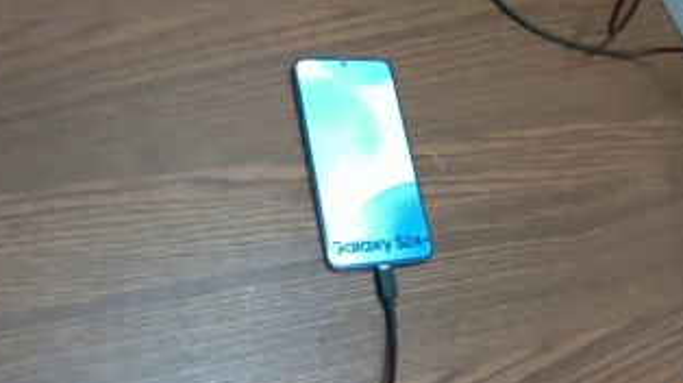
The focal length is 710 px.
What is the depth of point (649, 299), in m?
0.539
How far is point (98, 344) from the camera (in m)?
0.397
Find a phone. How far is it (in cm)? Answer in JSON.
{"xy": [373, 218], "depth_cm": 47.6}
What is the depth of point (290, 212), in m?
0.465
